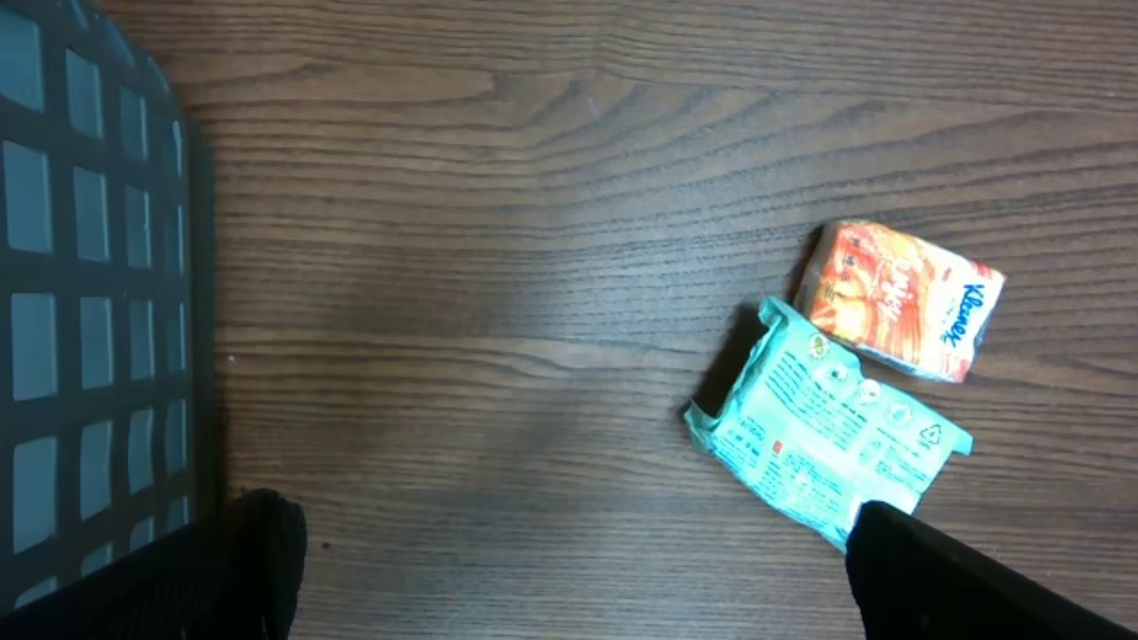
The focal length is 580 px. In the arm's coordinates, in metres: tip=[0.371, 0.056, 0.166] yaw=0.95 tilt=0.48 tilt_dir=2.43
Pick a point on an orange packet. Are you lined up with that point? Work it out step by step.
Orange packet: at (898, 296)
Where the gripper would land: (551, 401)
Error right in the image ~ 0.151 m
Error up in the image ~ 0.049 m
Image right, in the arm's axes = (cos(yaw), sin(yaw)) = (cos(0.95), sin(0.95)) = (0.582, 0.813)
Image up, in the arm's axes = (-sin(yaw), cos(yaw)) = (-0.813, 0.582)
Move = error right * image right + error up * image up = 0.151 * (0.582, 0.813) + 0.049 * (-0.813, 0.582) = (0.048, 0.151) m
Target = tip + move = (0.371, 0.056) + (0.048, 0.151) = (0.419, 0.207) m
Distance to move = sqrt(0.048**2 + 0.151**2) = 0.158 m
Lined up (within 0.02 m)? 0.158 >= 0.02, so no
